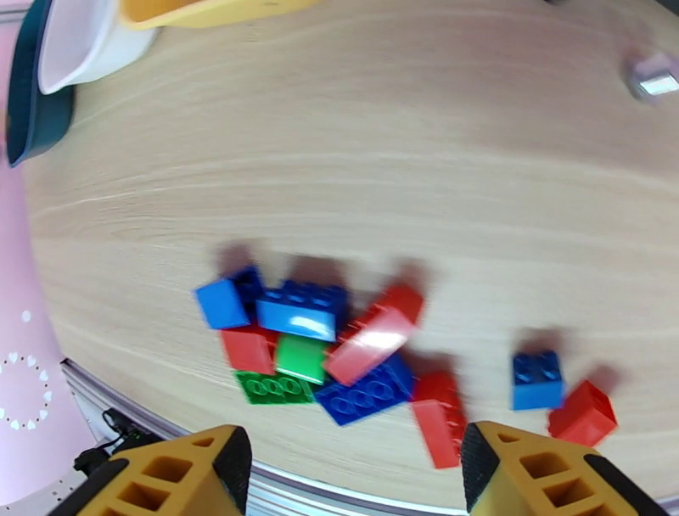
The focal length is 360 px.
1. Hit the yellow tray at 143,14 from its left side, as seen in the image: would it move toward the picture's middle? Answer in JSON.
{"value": "yes"}
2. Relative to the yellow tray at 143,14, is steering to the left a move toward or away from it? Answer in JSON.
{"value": "toward"}
